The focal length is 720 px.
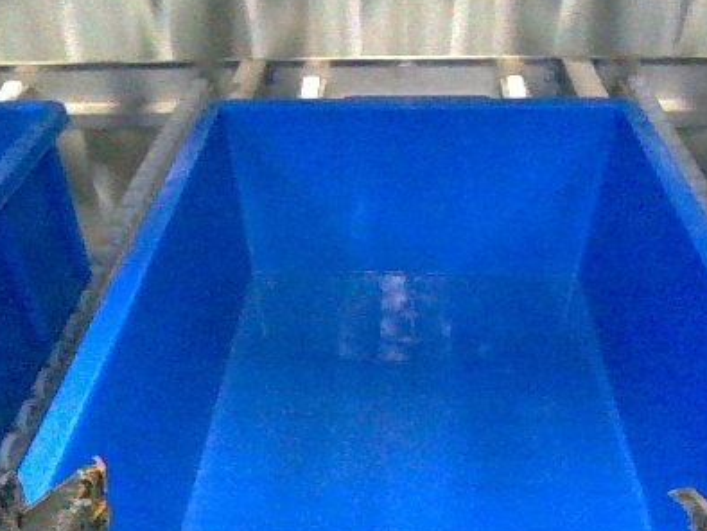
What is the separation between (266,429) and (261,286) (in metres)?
0.19

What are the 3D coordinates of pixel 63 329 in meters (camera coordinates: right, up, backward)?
(-0.241, -0.053, -0.590)

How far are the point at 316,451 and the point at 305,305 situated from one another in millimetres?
184

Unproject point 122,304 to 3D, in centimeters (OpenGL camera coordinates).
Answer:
(-13.4, -2.3, -41.5)

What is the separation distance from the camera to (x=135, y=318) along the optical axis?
0.42m

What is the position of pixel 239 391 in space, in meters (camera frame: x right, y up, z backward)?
(-0.096, -0.107, -0.597)

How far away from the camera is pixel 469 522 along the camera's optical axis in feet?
1.57

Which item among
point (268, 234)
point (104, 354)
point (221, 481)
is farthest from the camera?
point (268, 234)

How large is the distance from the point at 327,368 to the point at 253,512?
0.521 feet

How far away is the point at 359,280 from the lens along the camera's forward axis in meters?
0.72

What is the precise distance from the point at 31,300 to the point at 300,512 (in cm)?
27.8

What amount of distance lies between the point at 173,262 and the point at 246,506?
0.596 ft

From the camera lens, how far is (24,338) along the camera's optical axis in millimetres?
566

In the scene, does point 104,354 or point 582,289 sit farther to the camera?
point 582,289

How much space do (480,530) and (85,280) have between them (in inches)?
16.84

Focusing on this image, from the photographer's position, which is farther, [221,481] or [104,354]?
[221,481]

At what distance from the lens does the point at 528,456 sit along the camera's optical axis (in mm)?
532

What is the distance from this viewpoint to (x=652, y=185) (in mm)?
544

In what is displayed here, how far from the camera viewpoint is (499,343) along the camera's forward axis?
2.094 feet

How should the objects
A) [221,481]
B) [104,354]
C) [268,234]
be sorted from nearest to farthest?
[104,354]
[221,481]
[268,234]

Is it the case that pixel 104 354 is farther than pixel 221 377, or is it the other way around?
pixel 221 377

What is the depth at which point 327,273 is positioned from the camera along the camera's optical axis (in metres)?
0.73

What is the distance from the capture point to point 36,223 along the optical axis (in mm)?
597
